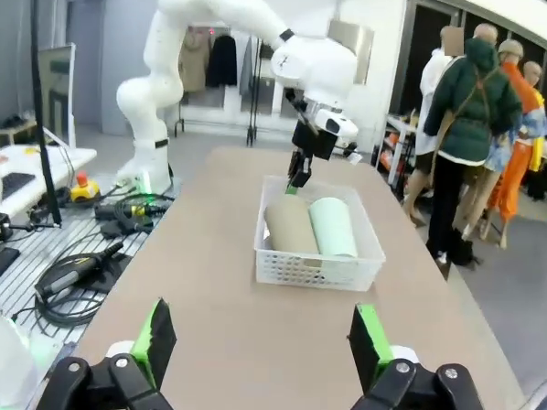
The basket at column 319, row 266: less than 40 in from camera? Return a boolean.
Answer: True
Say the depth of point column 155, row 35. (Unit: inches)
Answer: Approximately 32.5 in
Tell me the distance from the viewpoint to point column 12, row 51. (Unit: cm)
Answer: Approximately 208.5 cm
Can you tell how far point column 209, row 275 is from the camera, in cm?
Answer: Approximately 53.7 cm
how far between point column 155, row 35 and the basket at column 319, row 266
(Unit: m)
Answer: Approximately 0.777 m
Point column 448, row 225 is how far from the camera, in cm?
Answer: Approximately 203.5 cm
